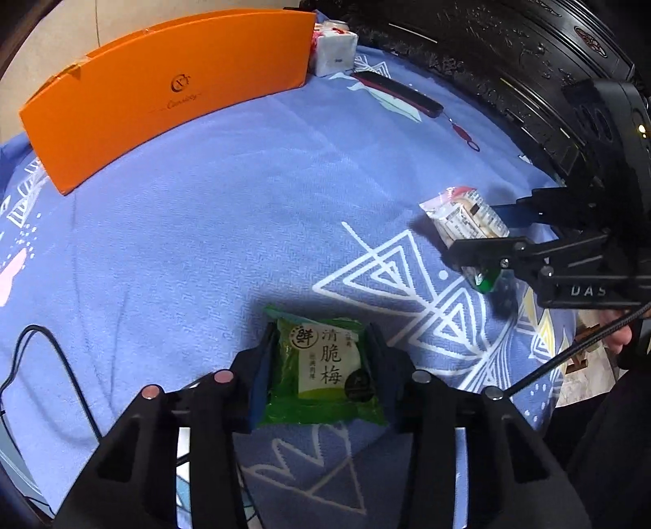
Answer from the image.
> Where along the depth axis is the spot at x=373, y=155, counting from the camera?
Approximately 222 mm.
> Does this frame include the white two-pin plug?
No.
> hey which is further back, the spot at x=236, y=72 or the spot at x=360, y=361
The spot at x=236, y=72.
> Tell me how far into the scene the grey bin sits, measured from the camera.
No grey bin visible.
